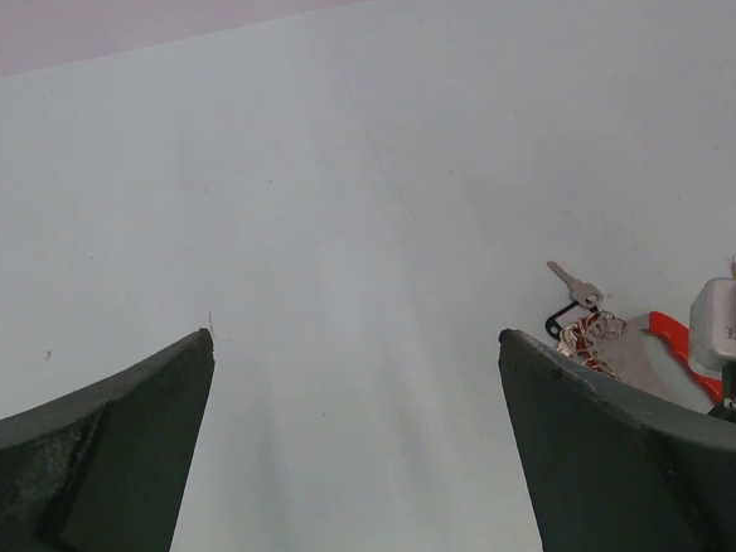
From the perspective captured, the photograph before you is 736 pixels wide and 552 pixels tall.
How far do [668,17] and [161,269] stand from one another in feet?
2.062

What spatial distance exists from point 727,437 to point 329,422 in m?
0.326

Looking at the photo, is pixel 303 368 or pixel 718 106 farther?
pixel 718 106

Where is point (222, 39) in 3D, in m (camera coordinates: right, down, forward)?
(-0.173, -0.281, 0.584)

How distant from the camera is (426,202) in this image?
469 millimetres

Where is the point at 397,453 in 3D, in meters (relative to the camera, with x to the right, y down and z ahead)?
(0.022, 0.132, 0.363)

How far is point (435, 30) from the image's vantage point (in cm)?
58.1

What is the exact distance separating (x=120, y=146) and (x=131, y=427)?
0.495 meters

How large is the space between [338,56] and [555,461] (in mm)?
548

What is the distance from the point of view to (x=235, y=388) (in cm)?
38.9

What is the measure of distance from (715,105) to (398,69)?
1.090 ft

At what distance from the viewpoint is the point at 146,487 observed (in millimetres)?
102

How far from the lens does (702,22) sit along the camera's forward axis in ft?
1.884

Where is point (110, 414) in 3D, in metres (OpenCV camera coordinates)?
(-0.047, 0.025, 0.088)

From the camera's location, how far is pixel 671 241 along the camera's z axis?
441 millimetres

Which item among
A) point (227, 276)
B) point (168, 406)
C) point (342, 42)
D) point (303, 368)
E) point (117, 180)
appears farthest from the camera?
point (342, 42)

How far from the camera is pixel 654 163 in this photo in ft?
1.582

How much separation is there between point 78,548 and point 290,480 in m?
0.297

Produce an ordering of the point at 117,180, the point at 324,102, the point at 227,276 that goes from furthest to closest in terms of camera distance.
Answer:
the point at 324,102
the point at 117,180
the point at 227,276

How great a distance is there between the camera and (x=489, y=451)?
1.188 feet

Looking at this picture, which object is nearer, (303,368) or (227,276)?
(303,368)

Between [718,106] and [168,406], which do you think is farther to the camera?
[718,106]

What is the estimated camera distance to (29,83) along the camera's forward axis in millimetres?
556
